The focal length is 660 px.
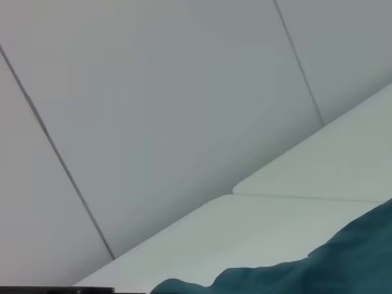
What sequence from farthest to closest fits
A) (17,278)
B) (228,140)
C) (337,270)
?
(228,140) → (17,278) → (337,270)

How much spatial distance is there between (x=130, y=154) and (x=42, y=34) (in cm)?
18.7

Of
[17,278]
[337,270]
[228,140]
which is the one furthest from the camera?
[228,140]

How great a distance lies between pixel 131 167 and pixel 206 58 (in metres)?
0.189

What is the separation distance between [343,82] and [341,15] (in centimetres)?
10.2

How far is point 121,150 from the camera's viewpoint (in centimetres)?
90.2

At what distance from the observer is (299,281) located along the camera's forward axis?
20.54 inches

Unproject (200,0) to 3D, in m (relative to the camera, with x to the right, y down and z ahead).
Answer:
(0.007, -0.203, 0.941)

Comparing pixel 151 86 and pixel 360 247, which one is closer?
pixel 360 247

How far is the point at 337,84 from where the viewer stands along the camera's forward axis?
1039 millimetres

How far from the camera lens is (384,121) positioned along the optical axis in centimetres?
87.7

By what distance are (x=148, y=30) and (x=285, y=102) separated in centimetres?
23.4

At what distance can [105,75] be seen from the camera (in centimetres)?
89.1

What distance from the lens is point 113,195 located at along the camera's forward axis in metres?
0.898

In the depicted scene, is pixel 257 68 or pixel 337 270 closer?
pixel 337 270

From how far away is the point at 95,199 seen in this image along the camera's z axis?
0.889 meters

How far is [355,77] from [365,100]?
0.049 meters

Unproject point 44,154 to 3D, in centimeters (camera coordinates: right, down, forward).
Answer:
(-19.2, 1.1, 86.2)

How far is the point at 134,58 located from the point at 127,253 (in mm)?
261

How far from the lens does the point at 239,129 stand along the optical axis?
0.971 m

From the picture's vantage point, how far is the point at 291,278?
53.0cm

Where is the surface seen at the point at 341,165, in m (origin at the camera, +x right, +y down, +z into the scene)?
(0.175, 0.022, 0.789)

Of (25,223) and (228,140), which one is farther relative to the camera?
(228,140)
